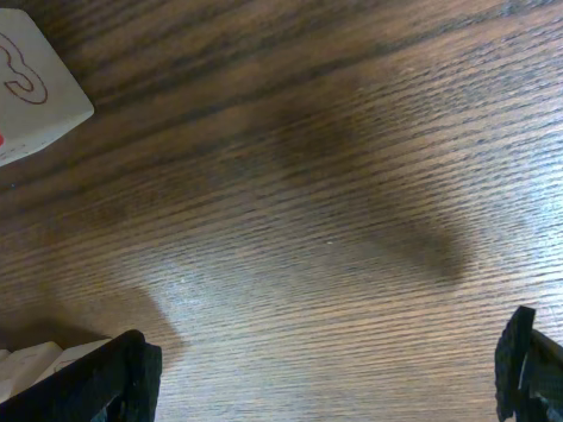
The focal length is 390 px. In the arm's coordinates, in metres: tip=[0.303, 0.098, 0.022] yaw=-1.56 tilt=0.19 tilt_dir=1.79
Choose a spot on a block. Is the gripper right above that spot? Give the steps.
Block: at (10, 101)
Spot straight below the gripper: (326, 277)
Offset right in the image: about -0.072 m
Offset up in the image: about 0.057 m
Image right, in the arm's axes = (cos(yaw), sin(yaw)) = (cos(-1.56), sin(-1.56)) = (0.011, -1.000)
Image up, in the arm's axes = (-sin(yaw), cos(yaw)) = (1.000, 0.011)
Move = offset right * image right + offset up * image up = -0.072 * (0.011, -1.000) + 0.057 * (1.000, 0.011) = (0.056, 0.073) m
New position = tip + move = (0.303, 0.098) + (0.056, 0.073) = (0.359, 0.171) m
Length of the move = sqrt(0.056^2 + 0.073^2) = 0.092 m
Lined up (within 0.02 m)? 0.092 >= 0.02, so no
